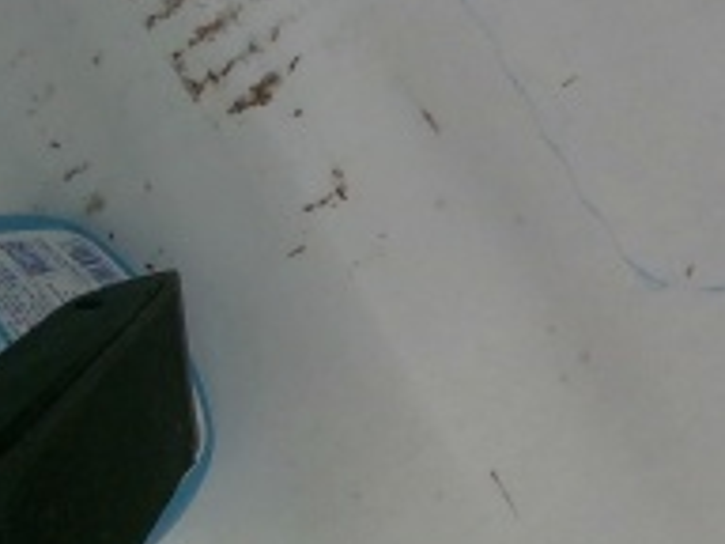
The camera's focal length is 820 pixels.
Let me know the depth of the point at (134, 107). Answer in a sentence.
From the lens, the point at (134, 107) is about 23.6 cm away.

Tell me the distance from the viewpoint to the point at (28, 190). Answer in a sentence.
The image puts the point at (28, 190) at a depth of 24.3 cm.

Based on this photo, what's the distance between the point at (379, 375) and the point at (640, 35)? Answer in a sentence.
The distance of the point at (379, 375) from the point at (640, 35) is about 11.9 cm.

